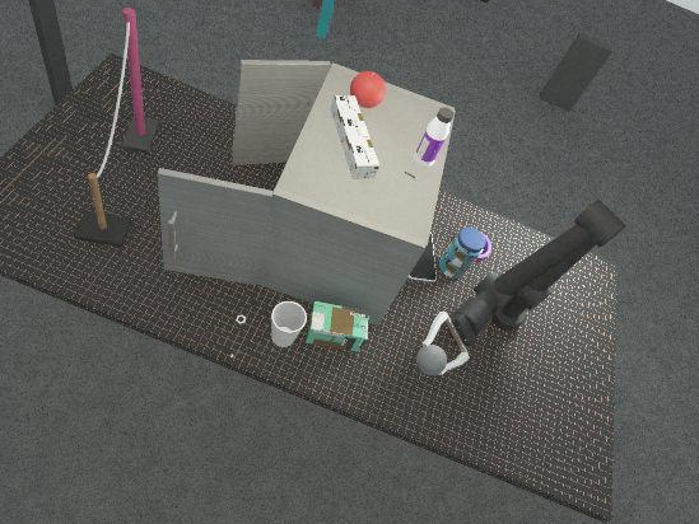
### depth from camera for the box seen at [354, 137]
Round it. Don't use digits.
Four feet.

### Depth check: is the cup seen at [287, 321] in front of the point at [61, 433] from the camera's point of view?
Yes.

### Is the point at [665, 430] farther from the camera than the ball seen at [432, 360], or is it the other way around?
The point at [665, 430].

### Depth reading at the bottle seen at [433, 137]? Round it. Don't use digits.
Four feet.

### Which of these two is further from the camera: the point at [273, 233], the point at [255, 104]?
The point at [255, 104].

